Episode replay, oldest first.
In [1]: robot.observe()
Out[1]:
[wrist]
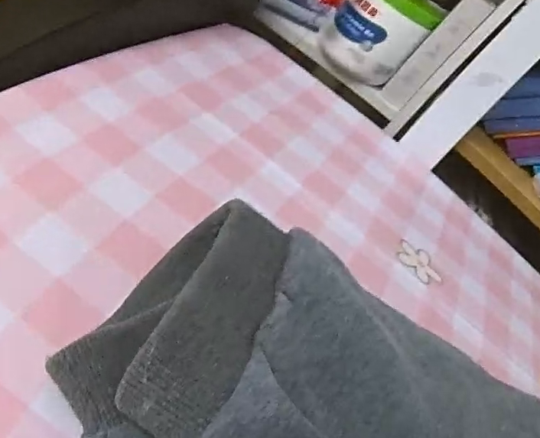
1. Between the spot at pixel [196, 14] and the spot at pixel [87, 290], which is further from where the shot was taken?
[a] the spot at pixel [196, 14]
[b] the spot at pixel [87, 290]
a
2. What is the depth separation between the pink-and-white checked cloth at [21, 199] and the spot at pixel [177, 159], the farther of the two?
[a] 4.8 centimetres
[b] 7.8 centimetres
b
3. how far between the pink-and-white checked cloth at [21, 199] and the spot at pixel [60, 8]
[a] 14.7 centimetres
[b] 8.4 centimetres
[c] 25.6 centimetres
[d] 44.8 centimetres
a
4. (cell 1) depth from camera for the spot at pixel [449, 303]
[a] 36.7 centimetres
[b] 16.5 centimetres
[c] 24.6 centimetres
a
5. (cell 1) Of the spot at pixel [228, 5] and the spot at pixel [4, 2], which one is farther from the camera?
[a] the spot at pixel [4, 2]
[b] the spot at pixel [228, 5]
b
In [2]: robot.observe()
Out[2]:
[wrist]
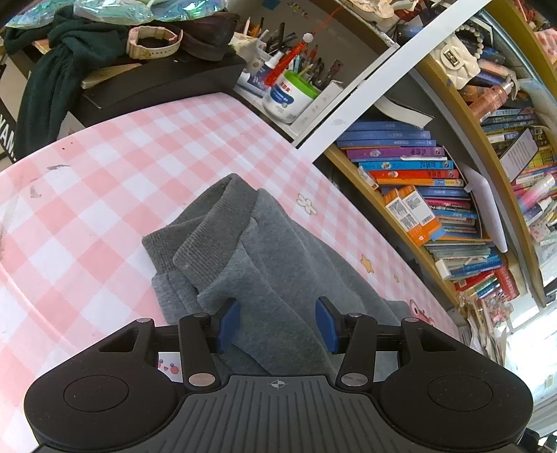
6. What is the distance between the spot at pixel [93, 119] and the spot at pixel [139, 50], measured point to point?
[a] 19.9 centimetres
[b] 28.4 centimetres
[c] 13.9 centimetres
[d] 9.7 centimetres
c
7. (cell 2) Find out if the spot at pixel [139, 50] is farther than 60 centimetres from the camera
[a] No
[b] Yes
a
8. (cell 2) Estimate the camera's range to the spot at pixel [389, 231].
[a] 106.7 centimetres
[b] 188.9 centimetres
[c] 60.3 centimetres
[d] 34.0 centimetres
c
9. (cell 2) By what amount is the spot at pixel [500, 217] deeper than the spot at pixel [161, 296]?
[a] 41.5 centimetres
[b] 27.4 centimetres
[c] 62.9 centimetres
a
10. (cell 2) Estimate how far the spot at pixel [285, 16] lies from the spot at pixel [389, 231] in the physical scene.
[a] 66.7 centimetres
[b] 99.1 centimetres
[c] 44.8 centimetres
a
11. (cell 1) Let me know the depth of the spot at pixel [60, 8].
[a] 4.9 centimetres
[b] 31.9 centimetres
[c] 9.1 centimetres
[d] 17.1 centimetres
b
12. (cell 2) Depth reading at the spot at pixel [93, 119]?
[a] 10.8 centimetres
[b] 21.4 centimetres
b
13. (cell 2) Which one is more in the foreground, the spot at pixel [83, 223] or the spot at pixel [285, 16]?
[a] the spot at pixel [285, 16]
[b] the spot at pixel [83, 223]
b
